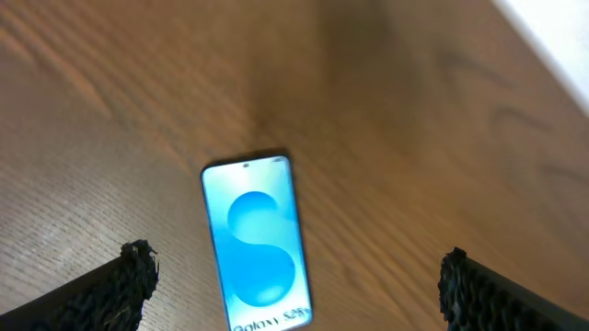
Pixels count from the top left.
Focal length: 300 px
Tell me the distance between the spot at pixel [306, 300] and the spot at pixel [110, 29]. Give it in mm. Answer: 277
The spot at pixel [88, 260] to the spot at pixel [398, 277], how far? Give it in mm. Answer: 279
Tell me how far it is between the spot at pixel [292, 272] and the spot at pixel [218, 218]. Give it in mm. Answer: 82
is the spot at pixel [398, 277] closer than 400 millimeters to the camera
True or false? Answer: true
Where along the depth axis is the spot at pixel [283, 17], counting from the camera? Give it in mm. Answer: 262
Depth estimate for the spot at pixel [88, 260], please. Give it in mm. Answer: 226
